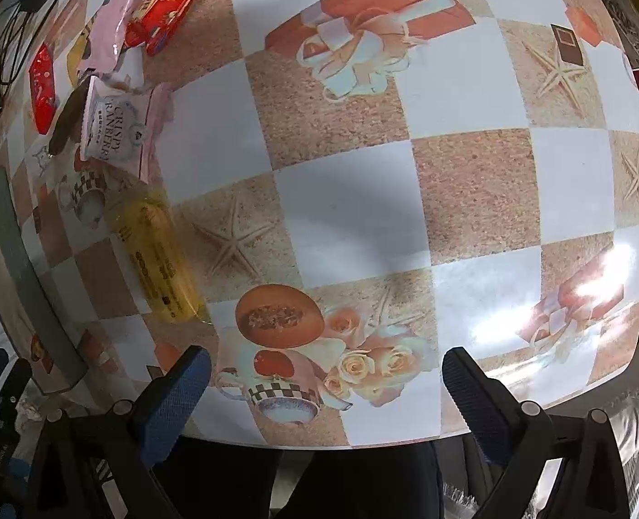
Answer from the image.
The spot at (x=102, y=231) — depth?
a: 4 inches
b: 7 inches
b: 7 inches

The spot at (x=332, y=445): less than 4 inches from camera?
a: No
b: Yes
a: No

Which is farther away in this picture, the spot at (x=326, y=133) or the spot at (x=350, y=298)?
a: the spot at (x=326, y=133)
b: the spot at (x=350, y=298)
b: the spot at (x=350, y=298)

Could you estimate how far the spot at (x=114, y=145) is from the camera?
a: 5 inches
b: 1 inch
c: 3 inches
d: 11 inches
a: 5 inches

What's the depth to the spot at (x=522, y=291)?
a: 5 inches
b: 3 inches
a: 5 inches

